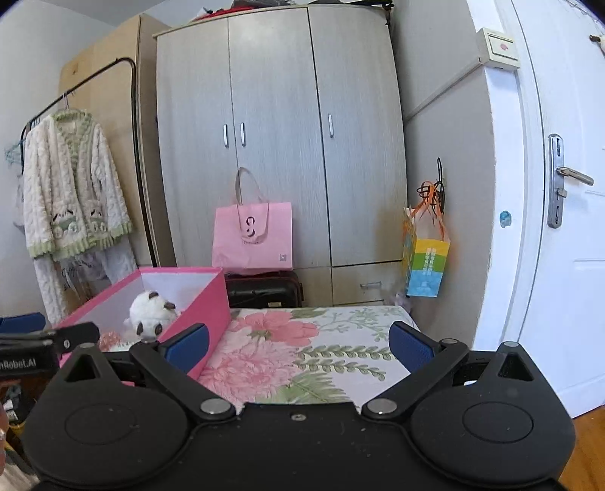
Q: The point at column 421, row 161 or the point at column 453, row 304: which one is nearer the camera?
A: The point at column 453, row 304.
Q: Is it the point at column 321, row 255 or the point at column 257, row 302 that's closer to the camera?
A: The point at column 257, row 302.
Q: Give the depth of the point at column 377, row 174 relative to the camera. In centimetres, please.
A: 111cm.
